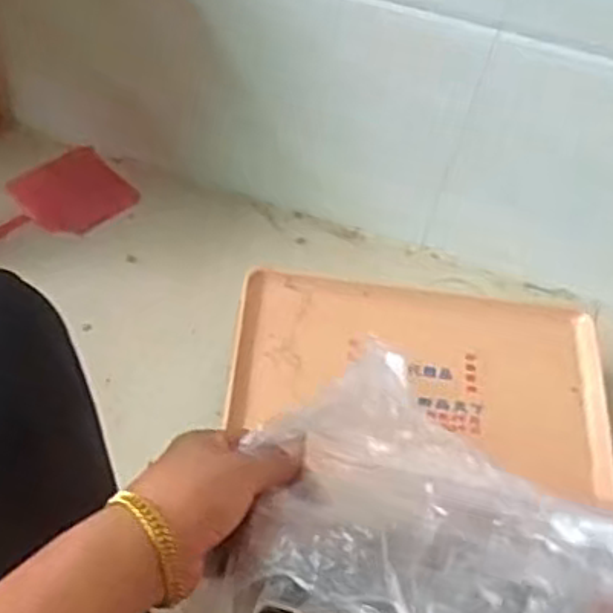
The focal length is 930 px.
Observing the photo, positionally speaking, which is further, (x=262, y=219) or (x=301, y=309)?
(x=262, y=219)

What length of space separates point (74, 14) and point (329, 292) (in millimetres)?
541

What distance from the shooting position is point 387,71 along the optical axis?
0.978m

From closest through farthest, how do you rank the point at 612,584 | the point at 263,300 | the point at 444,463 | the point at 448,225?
the point at 612,584, the point at 444,463, the point at 263,300, the point at 448,225

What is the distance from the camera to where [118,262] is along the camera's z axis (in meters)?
1.065

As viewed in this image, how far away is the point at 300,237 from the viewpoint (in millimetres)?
1112

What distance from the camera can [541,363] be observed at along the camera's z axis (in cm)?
89.4

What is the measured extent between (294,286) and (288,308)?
1.21 inches

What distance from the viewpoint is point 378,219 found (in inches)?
44.26

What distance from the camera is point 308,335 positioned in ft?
2.896

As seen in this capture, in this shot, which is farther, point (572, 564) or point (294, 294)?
point (294, 294)

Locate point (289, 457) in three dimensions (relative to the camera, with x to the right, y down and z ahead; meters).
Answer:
(-0.010, 0.082, 0.501)

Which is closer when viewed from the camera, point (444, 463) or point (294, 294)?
point (444, 463)

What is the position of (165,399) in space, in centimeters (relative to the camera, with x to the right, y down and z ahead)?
(-14.4, 9.6, 93.7)

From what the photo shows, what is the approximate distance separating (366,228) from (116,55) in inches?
16.08

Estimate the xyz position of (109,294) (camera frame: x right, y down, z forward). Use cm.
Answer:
(-22.3, -1.3, 103.3)

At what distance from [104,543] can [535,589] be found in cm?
19.9

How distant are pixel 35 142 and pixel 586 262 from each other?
669mm

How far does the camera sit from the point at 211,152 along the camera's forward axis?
1.125 m

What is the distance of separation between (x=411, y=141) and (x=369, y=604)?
26.27 inches

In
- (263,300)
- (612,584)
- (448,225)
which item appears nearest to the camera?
(612,584)

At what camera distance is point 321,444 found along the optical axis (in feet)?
1.683

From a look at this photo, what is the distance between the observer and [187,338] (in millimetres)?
985
